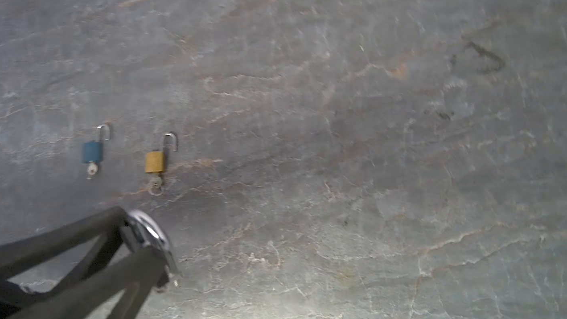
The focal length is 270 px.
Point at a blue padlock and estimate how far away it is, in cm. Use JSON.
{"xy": [92, 147], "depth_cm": 36.6}
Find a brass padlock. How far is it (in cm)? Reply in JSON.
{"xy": [154, 159], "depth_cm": 33.9}
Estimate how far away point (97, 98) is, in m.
0.387
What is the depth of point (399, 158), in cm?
28.1
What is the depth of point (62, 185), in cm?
38.1
